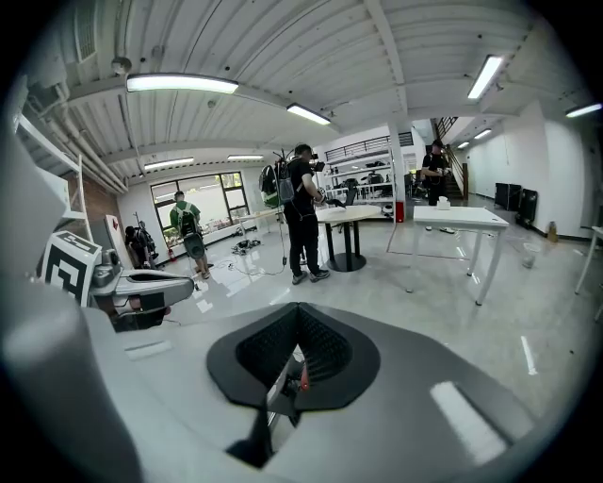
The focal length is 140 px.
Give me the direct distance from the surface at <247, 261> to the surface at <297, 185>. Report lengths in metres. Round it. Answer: Roughly 1.90m.
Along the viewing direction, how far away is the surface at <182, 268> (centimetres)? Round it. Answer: Its depth is about 292cm.
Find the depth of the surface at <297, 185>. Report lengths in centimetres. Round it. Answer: Depth: 134cm.
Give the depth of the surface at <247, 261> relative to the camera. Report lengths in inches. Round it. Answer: It's 104in away.
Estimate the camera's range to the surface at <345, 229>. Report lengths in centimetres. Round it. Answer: That's 158cm.
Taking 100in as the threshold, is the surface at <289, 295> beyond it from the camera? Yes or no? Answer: no
